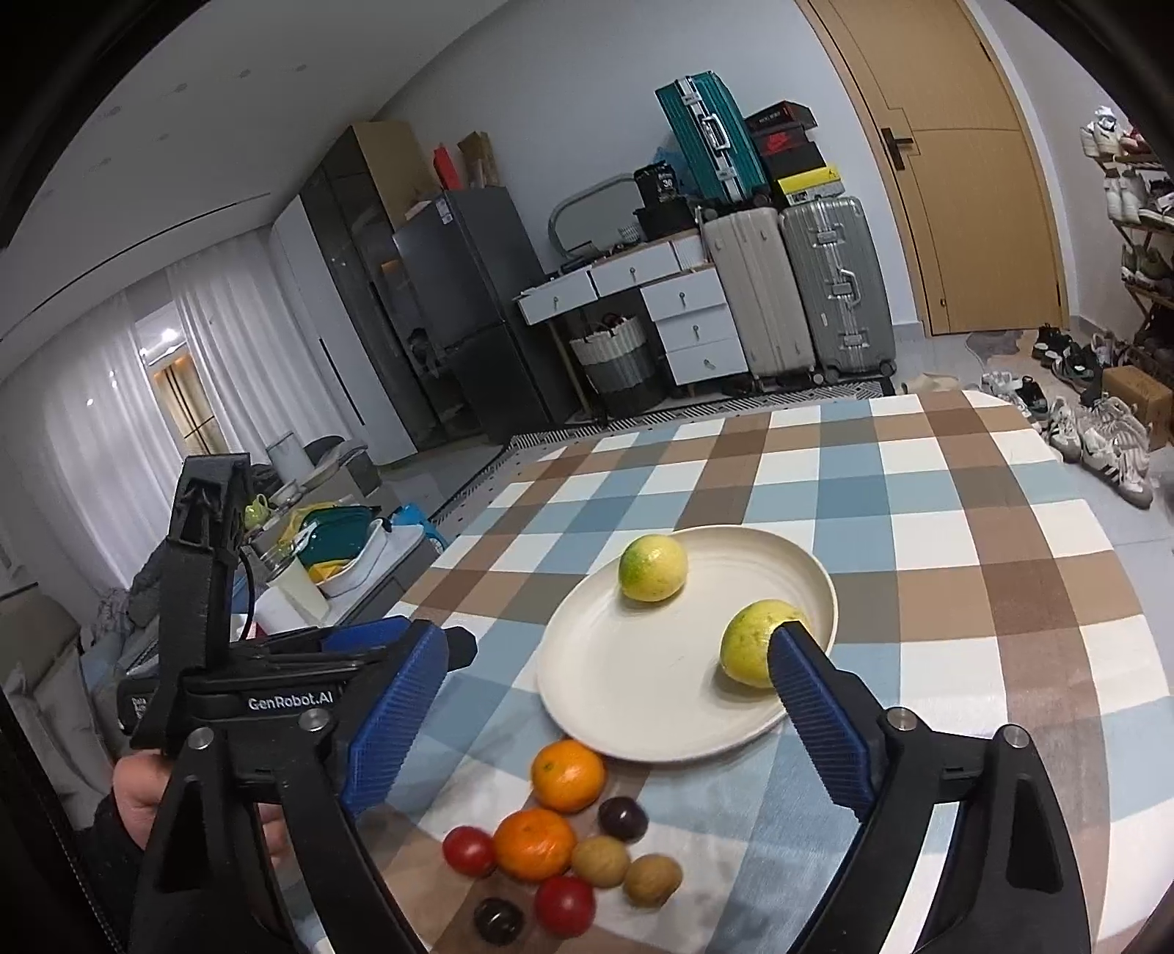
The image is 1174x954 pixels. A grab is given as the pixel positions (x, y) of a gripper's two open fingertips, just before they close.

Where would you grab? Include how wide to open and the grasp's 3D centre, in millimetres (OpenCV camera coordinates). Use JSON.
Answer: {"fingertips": [[617, 597], [696, 562]], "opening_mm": 63, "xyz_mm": [36, 52, 330]}

